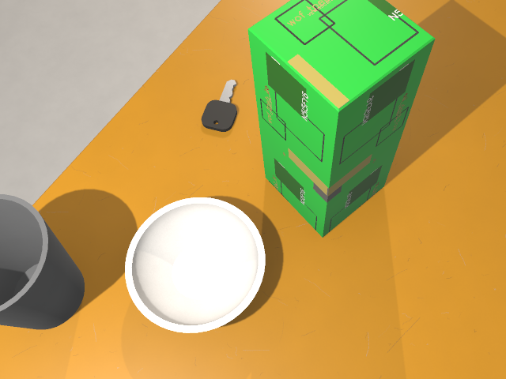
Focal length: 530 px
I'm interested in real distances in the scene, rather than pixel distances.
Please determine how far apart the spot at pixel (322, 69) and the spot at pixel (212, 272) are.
approximately 178 mm
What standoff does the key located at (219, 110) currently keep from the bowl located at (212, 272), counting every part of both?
approximately 71 mm
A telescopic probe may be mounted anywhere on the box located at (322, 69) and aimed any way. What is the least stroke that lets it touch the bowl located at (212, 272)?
approximately 34 mm
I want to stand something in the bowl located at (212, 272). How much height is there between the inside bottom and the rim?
approximately 22 mm
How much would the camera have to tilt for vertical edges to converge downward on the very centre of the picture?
approximately 26 degrees
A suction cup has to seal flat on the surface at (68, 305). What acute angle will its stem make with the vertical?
approximately 83 degrees
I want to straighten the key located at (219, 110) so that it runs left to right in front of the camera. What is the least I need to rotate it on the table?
approximately 73 degrees
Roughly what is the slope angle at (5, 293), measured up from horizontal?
approximately 82 degrees
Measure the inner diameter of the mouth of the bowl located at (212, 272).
approximately 82 mm
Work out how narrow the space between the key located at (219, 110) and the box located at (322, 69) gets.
approximately 51 mm
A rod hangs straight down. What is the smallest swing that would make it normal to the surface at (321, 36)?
approximately 0 degrees
